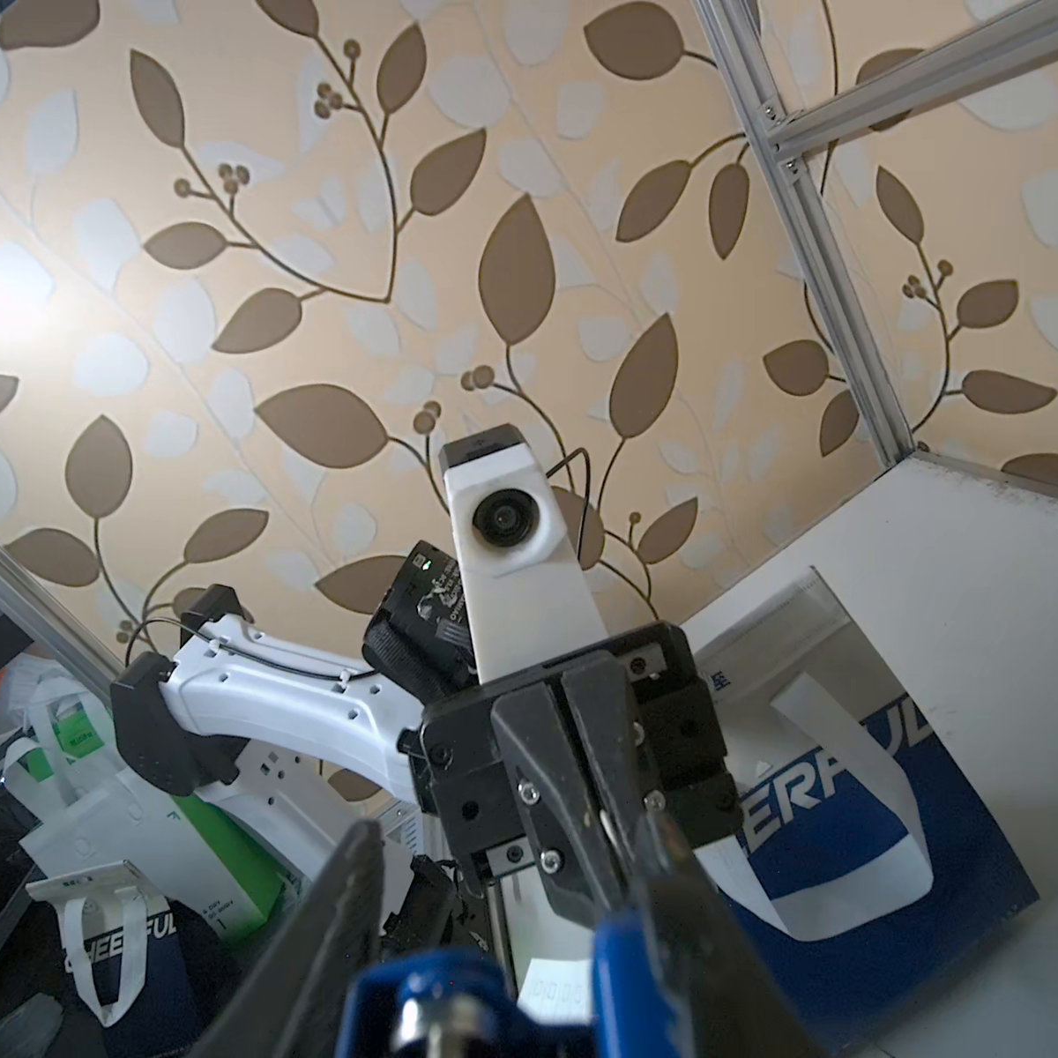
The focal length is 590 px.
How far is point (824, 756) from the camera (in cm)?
33.6
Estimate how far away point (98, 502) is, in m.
0.700
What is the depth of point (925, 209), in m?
0.589
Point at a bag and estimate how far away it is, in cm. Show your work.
Pixel: (868, 872)
Edge pixels: (711, 644), (936, 977)
Span in pixels = √((936 - 711)² + (977 - 644)²) = 402 px
True span ≈ 24.6 cm
Depth = focal length × true span / span in pixels = 590 × 24.6 / 402 = 36.1 cm
